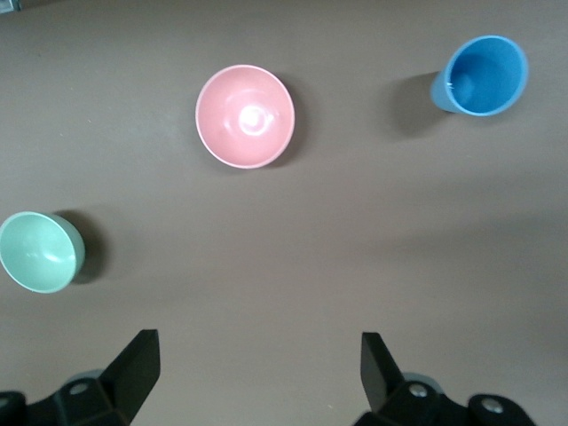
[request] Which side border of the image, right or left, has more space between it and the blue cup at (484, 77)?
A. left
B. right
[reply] A
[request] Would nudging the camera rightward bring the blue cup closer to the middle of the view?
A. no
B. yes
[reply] B
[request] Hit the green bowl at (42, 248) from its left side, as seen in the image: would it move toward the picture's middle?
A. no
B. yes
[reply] B
